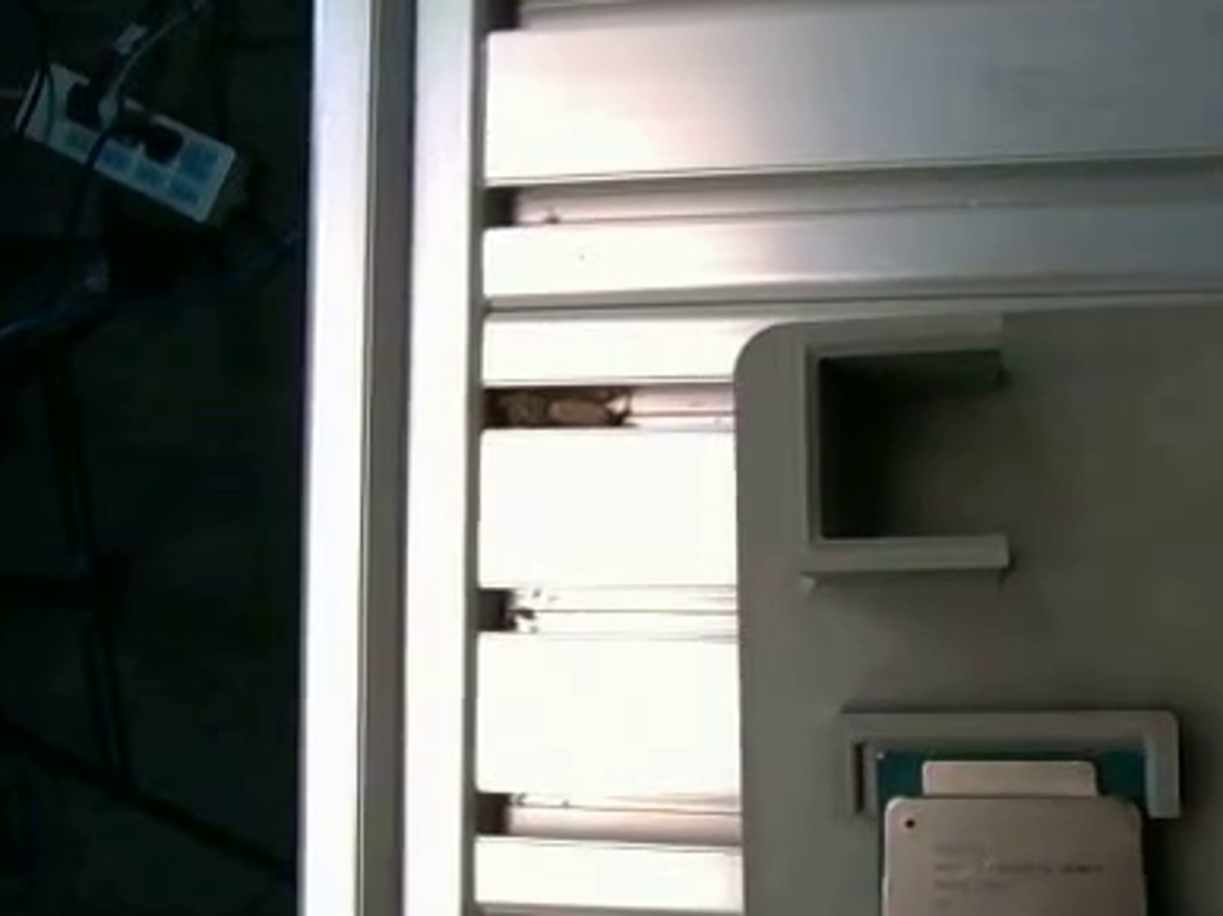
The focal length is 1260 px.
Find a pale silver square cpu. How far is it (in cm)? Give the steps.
Location: (1006, 892)
Endpoints: (883, 909), (1145, 909)
Span in the image = 1145 - 883 = 262 px
Real span ≈ 4.2 cm
Distance from the camera = focal length * real span / span in the image = 1260 * 4.2 / 262 = 20.2 cm
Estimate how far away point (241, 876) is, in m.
1.195
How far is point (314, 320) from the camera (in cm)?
25.2
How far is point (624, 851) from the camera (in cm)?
23.4
